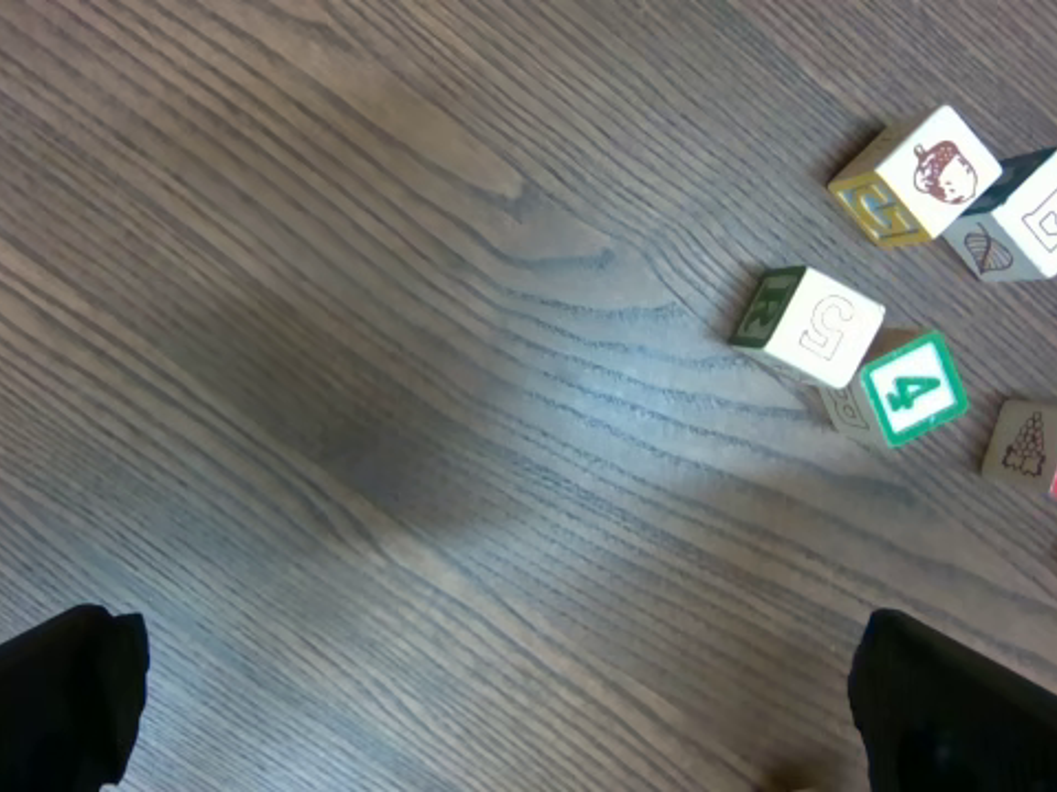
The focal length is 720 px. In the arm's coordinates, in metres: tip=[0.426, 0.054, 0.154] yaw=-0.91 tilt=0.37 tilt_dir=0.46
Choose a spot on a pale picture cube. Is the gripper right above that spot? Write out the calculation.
Pale picture cube: at (1044, 212)
Where the gripper would land: (433, 452)
Gap right in the picture ≈ 0.193 m
Gap up in the picture ≈ 0.083 m
Picture right, in the arm's axes = (cos(yaw), sin(yaw)) = (cos(-0.91), sin(-0.91)) = (0.614, -0.790)
Picture up, in the arm's axes = (-sin(yaw), cos(yaw)) = (0.790, 0.614)
Move = gap right × picture right + gap up × picture up = 0.193 × (0.614, -0.790) + 0.083 × (0.790, 0.614) = (0.184, -0.102) m
Goal = tip + move = (0.426, 0.054) + (0.184, -0.102) = (0.610, -0.048) m
Distance to move = √(0.184² + (-0.102)²) = 0.210 m
Lined up (within 0.02 m)? 0.210 ≥ 0.02, so no
